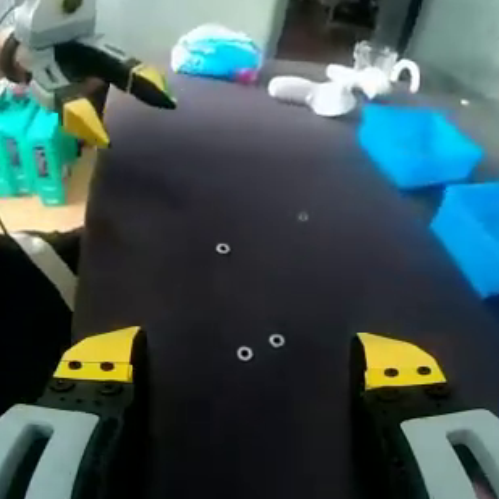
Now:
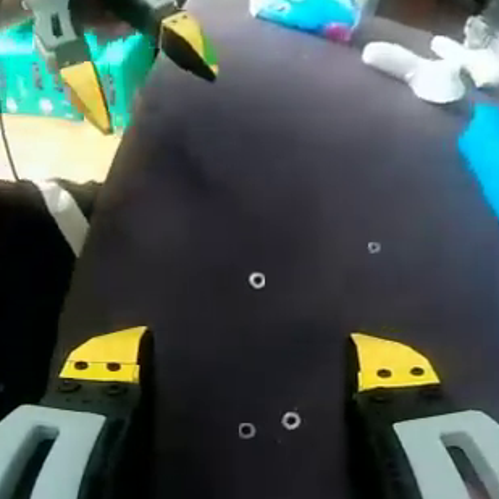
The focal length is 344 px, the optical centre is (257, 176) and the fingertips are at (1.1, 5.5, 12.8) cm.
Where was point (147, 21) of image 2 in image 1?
[118, 72]
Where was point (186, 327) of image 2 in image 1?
[172, 323]
